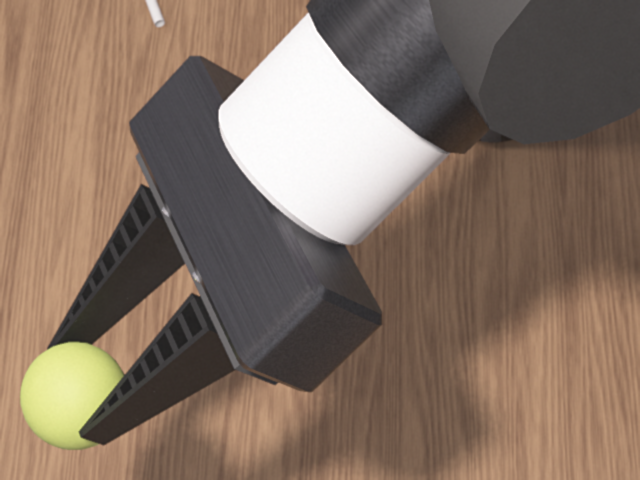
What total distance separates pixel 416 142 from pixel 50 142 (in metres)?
0.472

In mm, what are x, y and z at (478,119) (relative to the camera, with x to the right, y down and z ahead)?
(52, -40, 594)

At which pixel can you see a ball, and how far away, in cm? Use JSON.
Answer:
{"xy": [67, 392], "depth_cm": 65.0}

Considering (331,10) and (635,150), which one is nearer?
(331,10)

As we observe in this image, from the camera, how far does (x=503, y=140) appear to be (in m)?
1.004

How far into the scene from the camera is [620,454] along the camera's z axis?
90.5 centimetres

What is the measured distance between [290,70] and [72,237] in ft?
1.369

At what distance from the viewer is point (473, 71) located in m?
0.557

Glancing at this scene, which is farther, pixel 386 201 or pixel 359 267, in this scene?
pixel 359 267

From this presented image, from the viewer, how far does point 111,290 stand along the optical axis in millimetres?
668

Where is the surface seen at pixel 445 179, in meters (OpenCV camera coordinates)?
(0.069, -0.033, 1.000)

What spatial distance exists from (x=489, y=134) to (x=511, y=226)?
0.055 meters

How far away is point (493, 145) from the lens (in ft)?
3.317

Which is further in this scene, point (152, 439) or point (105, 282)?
point (152, 439)

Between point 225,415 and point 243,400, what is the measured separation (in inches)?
0.49

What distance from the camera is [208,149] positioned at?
0.636m

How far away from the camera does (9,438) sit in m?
0.927

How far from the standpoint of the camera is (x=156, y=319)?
3.153ft
